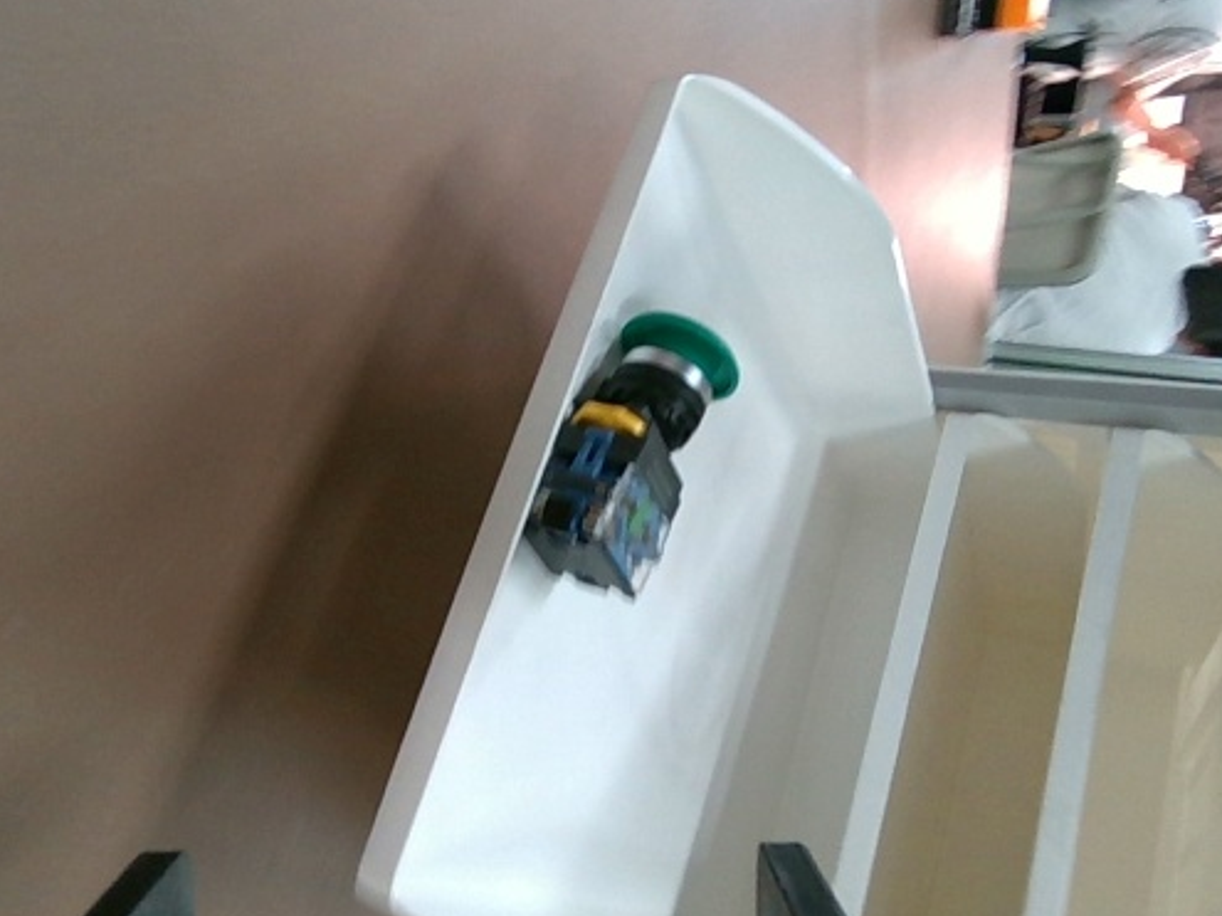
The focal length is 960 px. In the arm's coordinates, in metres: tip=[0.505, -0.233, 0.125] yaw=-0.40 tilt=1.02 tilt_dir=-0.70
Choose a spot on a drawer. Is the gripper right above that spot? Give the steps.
Drawer: pixel (781, 346)
Where the gripper would land: (42, 673)
Gap right in the image: about 0.293 m
Gap up in the image: about 0.038 m
Image right, in the arm's axes = (cos(yaw), sin(yaw)) = (cos(-0.40), sin(-0.40)) = (0.921, -0.389)
Image up, in the arm's axes = (-sin(yaw), cos(yaw)) = (0.389, 0.921)
Move = gap right * image right + gap up * image up = 0.293 * (0.921, -0.389) + 0.038 * (0.389, 0.921) = (0.285, -0.079) m
Goal = tip + move = (0.505, -0.233) + (0.285, -0.079) = (0.790, -0.312) m
Length of the move = sqrt(0.285^2 + (-0.079)^2) = 0.296 m
Lined up (within 0.02 m)? 0.296 >= 0.02, so no
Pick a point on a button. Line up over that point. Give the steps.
Button: pixel (633, 435)
Where the gripper would land: (42, 673)
Gap right in the image: about 0.138 m
Gap up in the image: about 0.039 m
Image right, in the arm's axes = (cos(yaw), sin(yaw)) = (cos(-0.40), sin(-0.40)) = (0.921, -0.389)
Image up, in the arm's axes = (-sin(yaw), cos(yaw)) = (0.389, 0.921)
Move = gap right * image right + gap up * image up = 0.138 * (0.921, -0.389) + 0.039 * (0.389, 0.921) = (0.142, -0.018) m
Goal = tip + move = (0.505, -0.233) + (0.142, -0.018) = (0.647, -0.251) m
Length of the move = sqrt(0.142^2 + (-0.018)^2) = 0.143 m
Lined up to begin with (within 0.02 m)? 0.143 >= 0.02, so no
